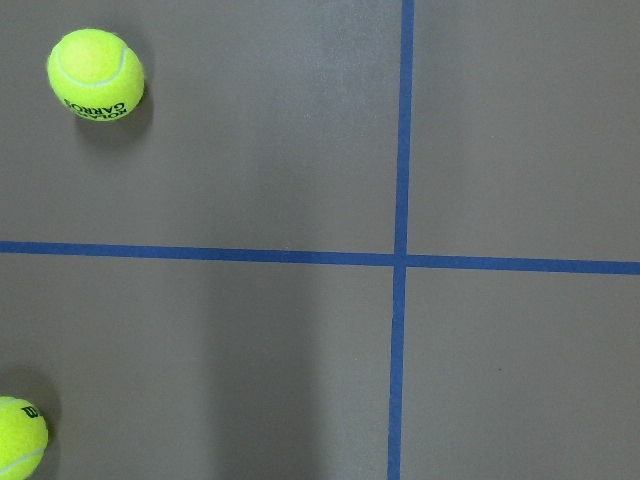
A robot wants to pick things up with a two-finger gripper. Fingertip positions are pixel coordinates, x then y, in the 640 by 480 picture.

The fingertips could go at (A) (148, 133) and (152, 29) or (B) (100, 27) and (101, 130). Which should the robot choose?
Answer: B

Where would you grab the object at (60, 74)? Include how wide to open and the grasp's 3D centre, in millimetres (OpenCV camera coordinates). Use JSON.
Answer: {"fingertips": [[67, 124], [135, 34]], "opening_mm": 89, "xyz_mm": [-174, -126, 366]}

